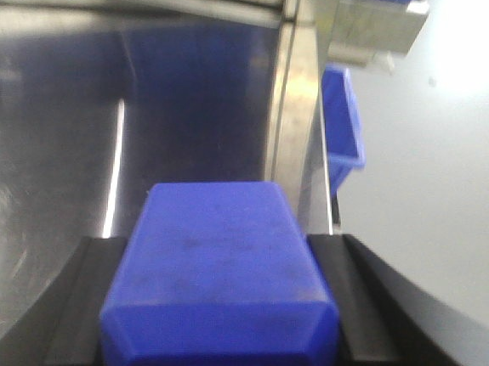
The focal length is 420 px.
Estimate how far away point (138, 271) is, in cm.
8.2
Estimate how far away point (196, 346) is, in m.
0.066
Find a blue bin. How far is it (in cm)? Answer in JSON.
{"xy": [219, 286], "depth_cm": 7.6}
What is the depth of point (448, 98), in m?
1.537
